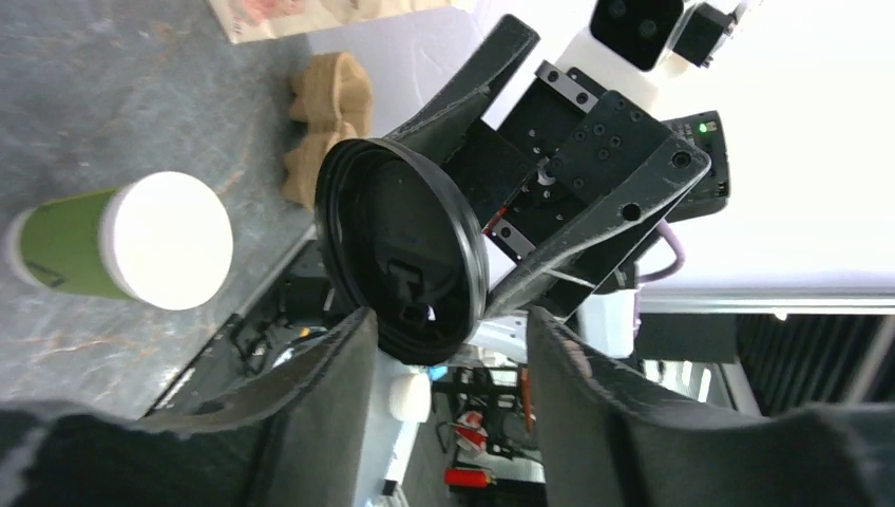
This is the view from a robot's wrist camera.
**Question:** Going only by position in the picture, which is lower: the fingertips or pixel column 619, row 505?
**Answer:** pixel column 619, row 505

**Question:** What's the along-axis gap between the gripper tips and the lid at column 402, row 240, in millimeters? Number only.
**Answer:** 42

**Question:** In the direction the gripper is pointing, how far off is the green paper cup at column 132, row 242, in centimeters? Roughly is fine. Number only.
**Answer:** 9

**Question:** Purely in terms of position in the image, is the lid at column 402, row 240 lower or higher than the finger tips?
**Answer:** higher

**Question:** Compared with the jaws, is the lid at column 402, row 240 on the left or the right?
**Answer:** left

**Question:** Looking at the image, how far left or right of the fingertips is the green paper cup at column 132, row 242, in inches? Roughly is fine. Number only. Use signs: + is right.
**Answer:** -7

